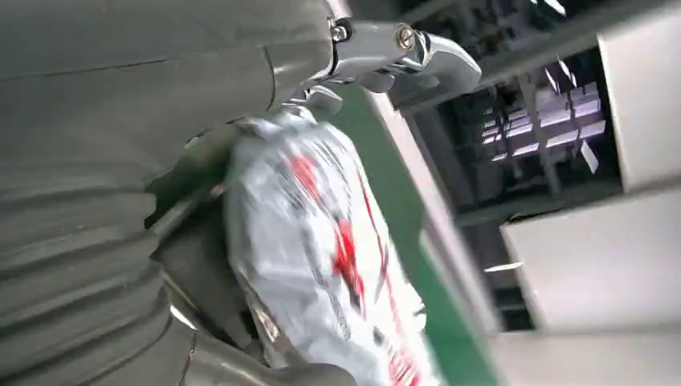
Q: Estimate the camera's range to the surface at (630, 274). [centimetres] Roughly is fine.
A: 210 centimetres
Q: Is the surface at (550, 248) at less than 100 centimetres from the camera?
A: no
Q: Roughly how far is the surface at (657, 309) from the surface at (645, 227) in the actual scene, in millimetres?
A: 557 millimetres
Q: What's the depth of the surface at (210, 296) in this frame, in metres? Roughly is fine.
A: 0.19 metres
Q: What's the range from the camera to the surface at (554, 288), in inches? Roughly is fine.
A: 92 inches
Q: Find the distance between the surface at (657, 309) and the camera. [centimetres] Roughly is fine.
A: 210 centimetres
